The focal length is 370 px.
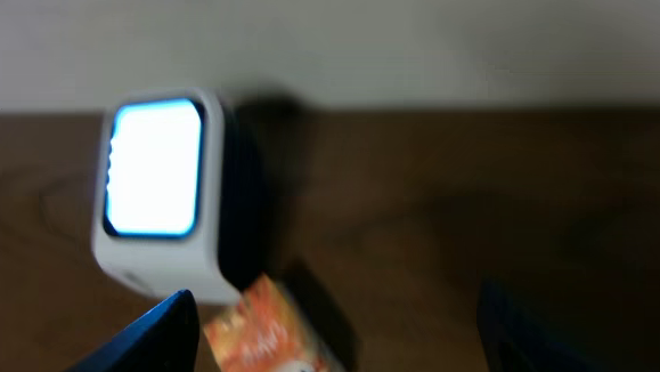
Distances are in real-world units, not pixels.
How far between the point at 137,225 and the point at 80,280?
0.13m

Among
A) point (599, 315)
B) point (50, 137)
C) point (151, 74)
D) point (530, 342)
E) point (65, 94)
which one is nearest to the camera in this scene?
point (530, 342)

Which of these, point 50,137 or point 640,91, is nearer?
point 640,91

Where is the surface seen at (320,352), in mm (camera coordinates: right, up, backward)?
(-5, -92, -206)

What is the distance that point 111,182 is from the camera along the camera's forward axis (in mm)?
225

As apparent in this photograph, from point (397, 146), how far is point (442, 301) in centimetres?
10.9

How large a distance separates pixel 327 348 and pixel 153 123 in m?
0.17

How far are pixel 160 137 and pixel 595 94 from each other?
0.893 feet

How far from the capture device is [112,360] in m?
0.06

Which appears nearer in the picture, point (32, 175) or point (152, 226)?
point (152, 226)

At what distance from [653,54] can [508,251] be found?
0.13 metres

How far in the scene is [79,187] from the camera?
1.121 ft

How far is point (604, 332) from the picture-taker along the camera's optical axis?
0.18m

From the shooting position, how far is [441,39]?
0.22 meters

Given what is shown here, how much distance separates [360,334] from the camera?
0.22 meters

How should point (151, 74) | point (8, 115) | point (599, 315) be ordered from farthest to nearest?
point (8, 115) > point (151, 74) > point (599, 315)

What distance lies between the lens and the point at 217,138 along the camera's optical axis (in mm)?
213

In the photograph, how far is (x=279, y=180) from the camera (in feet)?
0.92

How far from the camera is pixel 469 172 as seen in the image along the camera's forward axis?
0.792 feet

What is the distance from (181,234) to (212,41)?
13.7cm

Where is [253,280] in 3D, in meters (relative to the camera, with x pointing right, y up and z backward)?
(-0.051, -0.063, -0.248)

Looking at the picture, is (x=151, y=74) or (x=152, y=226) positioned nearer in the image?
(x=152, y=226)

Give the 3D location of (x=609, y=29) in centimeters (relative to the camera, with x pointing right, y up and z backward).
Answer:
(14.6, 8.2, -19.1)
